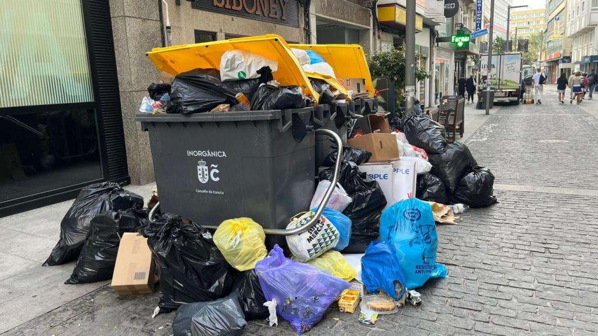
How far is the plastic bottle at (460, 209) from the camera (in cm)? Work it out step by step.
Opposite edges: (451, 208), (468, 206)
Physical size ≈ 22.0 cm
Size in the image = √((468 - 451)² + (208 - 206)²) = 17 px
Focal length ≈ 450 px
Depth = focal length × physical size / size in the image = 450 × 22.0 / 17 = 582.4 cm
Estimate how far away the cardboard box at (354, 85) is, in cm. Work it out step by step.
Opposite edges: (343, 85), (365, 85)
Physical size ≈ 28.4 cm
Size in the image = 365 - 343 = 22 px
Depth = focal length × physical size / size in the image = 450 × 28.4 / 22 = 580.9 cm
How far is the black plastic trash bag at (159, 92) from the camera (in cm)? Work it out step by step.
Opposite edges: (147, 89), (170, 89)
Physical size ≈ 21.3 cm
Size in the image = 170 - 147 = 23 px
Depth = focal length × physical size / size in the image = 450 × 21.3 / 23 = 416.7 cm
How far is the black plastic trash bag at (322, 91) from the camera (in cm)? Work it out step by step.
Opposite edges: (318, 79), (328, 103)
Physical size ≈ 26.4 cm
Size in the image = √((328 - 318)² + (103 - 79)²) = 26 px
Depth = focal length × physical size / size in the image = 450 × 26.4 / 26 = 456.9 cm
